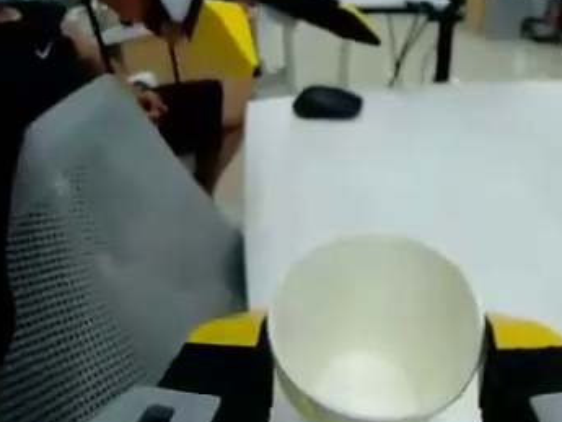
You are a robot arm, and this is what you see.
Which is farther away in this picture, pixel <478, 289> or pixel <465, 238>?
That's pixel <465, 238>.

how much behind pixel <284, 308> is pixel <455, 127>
Estimated 29.6 centimeters.

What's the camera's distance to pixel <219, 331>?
I'd estimate 10.1 centimeters.

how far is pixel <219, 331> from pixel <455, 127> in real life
About 41.6 centimeters.

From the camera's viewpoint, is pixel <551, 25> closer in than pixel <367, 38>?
no

